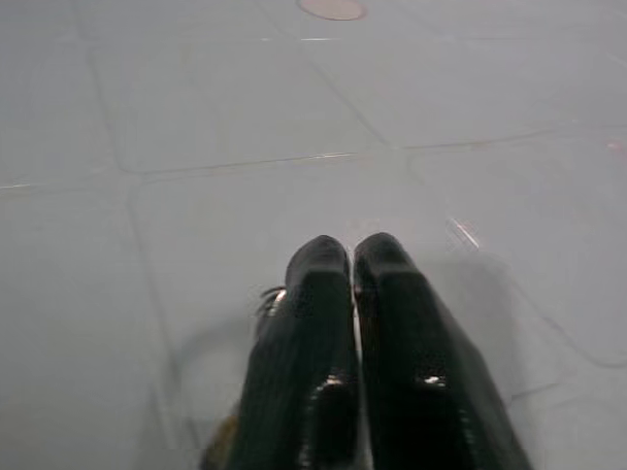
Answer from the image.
> Give me the direct distance from the surface at x=90, y=250 to the surface at x=228, y=389. (in meters)
around 0.059m
> Which is closer to the camera if you compare the surface at x=278, y=67 and the surface at x=92, y=209?
the surface at x=92, y=209
> How far does the surface at x=253, y=236 sit from the surface at x=92, y=209, in meters?
around 0.052m
